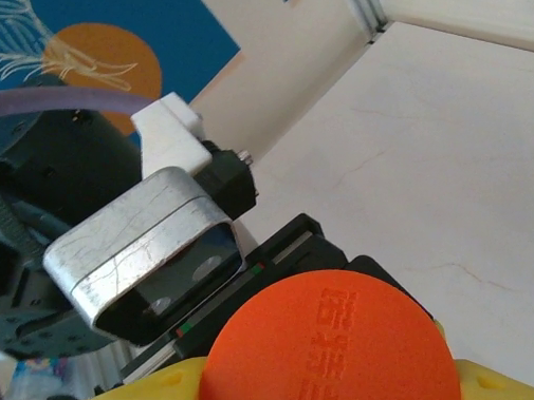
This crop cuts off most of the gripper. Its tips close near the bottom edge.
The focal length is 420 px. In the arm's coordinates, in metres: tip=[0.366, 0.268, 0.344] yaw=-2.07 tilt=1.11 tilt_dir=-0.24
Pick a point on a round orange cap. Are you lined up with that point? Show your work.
Round orange cap: pixel (329, 389)
Going straight down, the gripper lands at: (332, 384)
Gap right in the picture: about 0.009 m
Gap up in the picture: about -0.006 m
Picture right, in the arm's axes = (cos(yaw), sin(yaw)) = (cos(-2.07), sin(-2.07)) = (-0.479, -0.878)
Picture up, in the arm's axes = (-sin(yaw), cos(yaw)) = (0.878, -0.479)
Move = gap right * picture right + gap up * picture up = 0.009 * (-0.479, -0.878) + (-0.006) * (0.878, -0.479) = (-0.010, -0.005) m
New position = tip + move = (0.366, 0.268) + (-0.010, -0.005) = (0.356, 0.263) m
Distance to move = sqrt((-0.010)^2 + (-0.005)^2) = 0.011 m
Lined up (within 0.02 m)? 0.011 < 0.02, so yes
